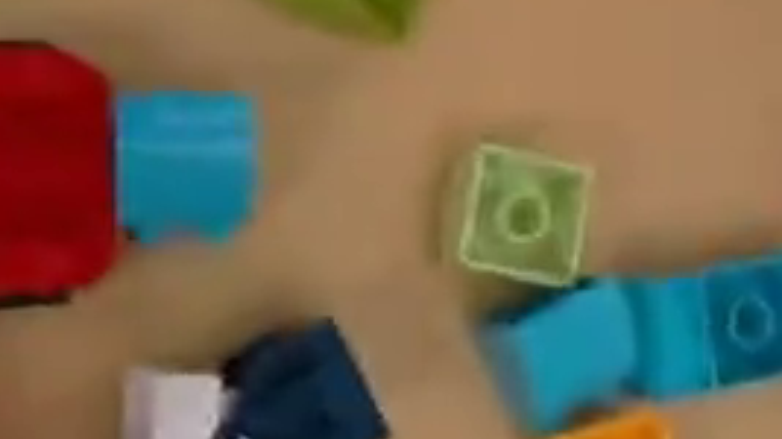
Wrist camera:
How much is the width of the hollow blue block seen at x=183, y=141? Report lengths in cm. Approx. 3.2 cm
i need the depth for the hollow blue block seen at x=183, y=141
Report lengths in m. Approx. 0.266 m
